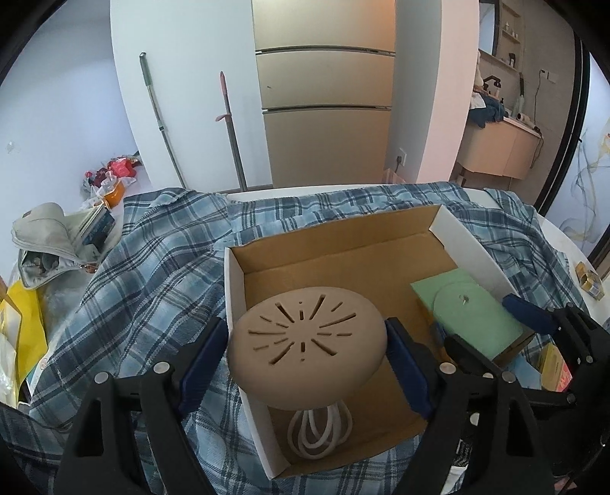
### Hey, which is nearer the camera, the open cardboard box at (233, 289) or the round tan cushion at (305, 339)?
The round tan cushion

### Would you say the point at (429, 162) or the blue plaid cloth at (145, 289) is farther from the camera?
The point at (429, 162)

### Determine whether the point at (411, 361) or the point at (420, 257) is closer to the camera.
The point at (411, 361)

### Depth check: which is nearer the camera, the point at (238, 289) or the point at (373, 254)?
The point at (238, 289)

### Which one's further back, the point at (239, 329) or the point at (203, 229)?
The point at (203, 229)

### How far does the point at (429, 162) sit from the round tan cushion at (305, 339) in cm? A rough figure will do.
129cm

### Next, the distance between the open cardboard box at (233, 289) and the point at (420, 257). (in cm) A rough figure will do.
19cm

